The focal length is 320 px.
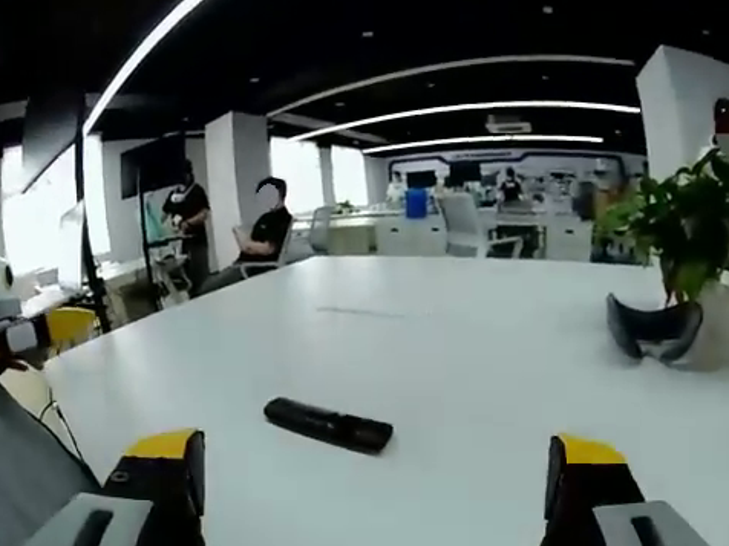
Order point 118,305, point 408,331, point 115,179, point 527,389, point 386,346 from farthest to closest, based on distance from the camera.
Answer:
1. point 115,179
2. point 118,305
3. point 408,331
4. point 386,346
5. point 527,389

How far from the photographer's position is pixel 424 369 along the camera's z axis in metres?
0.415

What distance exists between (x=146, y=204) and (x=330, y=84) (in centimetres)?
269.8

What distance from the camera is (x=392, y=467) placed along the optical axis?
249 mm

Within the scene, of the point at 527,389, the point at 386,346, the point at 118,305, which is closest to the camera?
the point at 527,389

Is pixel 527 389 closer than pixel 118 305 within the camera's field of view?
Yes

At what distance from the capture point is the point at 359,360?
46.0 cm

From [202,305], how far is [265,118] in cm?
390.6

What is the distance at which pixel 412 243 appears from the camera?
278.4 centimetres

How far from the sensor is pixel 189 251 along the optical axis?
2.297 meters

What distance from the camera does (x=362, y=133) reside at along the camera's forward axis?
204.12 inches

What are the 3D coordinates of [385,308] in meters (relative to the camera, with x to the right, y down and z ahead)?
(0.043, 0.074, 0.672)

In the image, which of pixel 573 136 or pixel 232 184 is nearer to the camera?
pixel 232 184

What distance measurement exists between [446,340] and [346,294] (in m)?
0.352

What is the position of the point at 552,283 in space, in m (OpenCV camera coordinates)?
(0.477, 0.025, 0.724)

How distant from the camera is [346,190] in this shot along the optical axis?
5.267 m

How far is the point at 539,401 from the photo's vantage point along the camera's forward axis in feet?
1.005

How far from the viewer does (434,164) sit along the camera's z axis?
524.7 centimetres

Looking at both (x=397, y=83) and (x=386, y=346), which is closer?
(x=386, y=346)

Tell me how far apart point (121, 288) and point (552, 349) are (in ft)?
8.337

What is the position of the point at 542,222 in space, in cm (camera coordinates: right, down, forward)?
(147.7, -43.0, 237.3)

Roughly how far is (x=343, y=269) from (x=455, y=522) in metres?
0.932

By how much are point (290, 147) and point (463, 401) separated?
535.2cm
